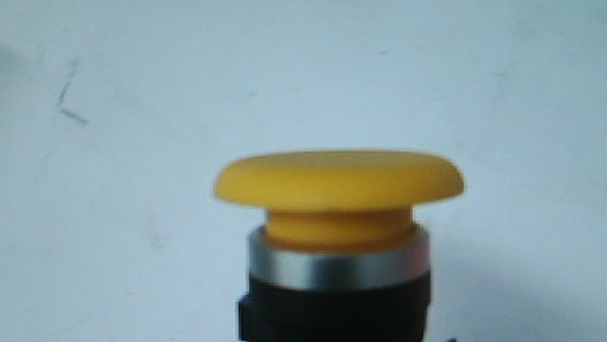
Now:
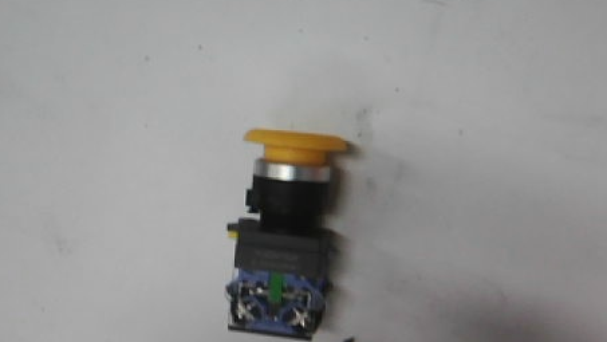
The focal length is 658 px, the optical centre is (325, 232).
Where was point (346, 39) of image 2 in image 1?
[426, 97]
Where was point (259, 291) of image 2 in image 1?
moved
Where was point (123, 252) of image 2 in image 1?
[205, 253]
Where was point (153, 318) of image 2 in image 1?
[219, 315]
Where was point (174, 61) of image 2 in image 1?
[278, 98]
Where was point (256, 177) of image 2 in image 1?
moved
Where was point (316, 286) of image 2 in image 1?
moved
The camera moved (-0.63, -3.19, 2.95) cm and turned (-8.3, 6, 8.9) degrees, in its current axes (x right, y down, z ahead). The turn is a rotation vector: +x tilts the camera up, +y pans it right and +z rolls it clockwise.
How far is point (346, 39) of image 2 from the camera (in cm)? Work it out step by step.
Match in image 1: (426, 97)
Lens distortion: small
With the camera's turn undone = (426, 97) rotated by (8.3, -6, -8.9) degrees = (329, -13)
Disparity in y = -13 - 39 = -52 px
Pixels from centre = -13 - 232 = -245 px
Depth = (focal length · move down - pixels from centre · move ahead) / disparity = (658 · (-3.19) - (-245) · 2.95) / (-52) = (-2099.02 - (-722.75)) / (-52) = -1376.27 / (-52) = 26.5 cm
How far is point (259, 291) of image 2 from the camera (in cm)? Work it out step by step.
Match in image 1: it moved, so can't triangulate
Depth ≈ 24.1 cm
